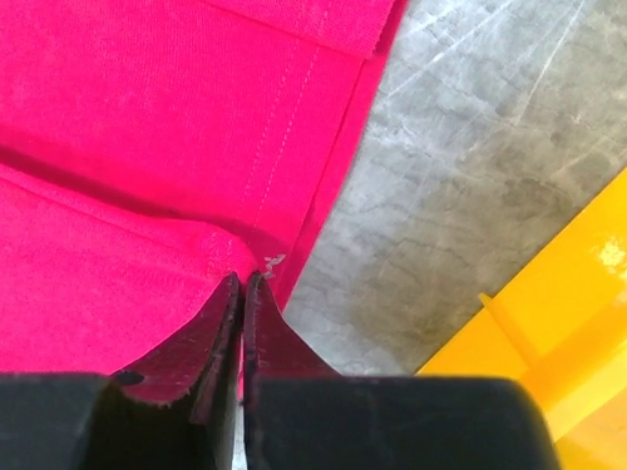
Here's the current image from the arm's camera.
<question>Looking at the image, does the cloth near x=105, y=122 sit to the right of the end effector?
a) Yes b) No</question>
<answer>b) No</answer>
<question>gripper to the yellow tray near x=566, y=330: go left or go right?
a) left b) right</question>
<answer>b) right</answer>
